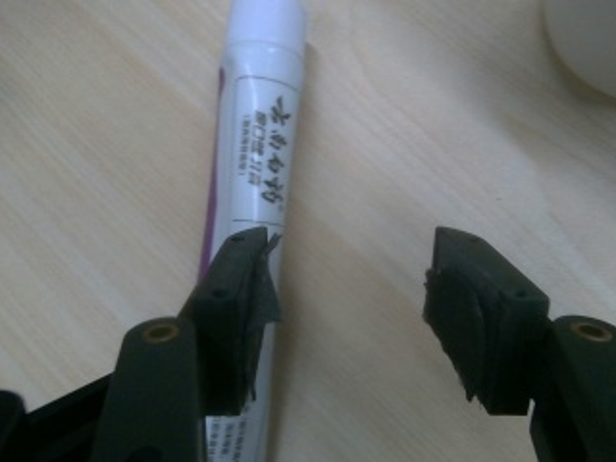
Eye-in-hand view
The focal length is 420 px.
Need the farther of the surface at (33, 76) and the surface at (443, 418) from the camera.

the surface at (33, 76)

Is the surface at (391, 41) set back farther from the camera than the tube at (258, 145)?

yes

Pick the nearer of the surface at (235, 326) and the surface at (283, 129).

the surface at (235, 326)

